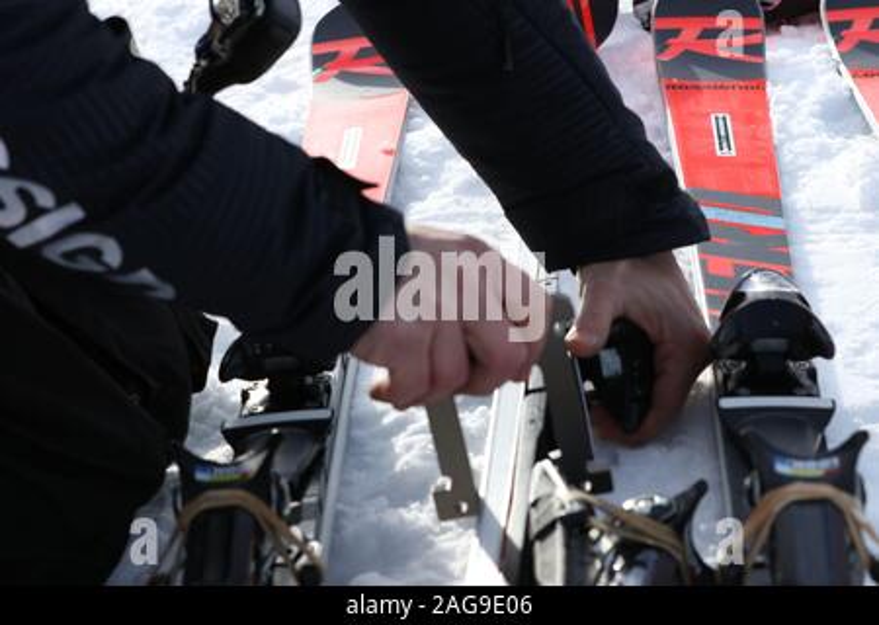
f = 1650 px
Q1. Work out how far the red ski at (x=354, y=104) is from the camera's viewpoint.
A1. 1.68 m

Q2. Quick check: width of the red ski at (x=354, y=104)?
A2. 0.10 m

